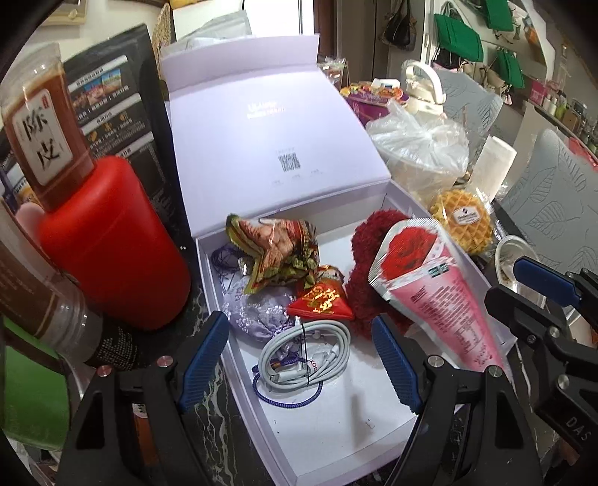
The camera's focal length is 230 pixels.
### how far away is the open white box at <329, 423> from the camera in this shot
The open white box at <329, 423> sits about 14.5 centimetres away.

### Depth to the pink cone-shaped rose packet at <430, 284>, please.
Approximately 13.4 centimetres.

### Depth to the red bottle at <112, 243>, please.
About 11.8 centimetres.

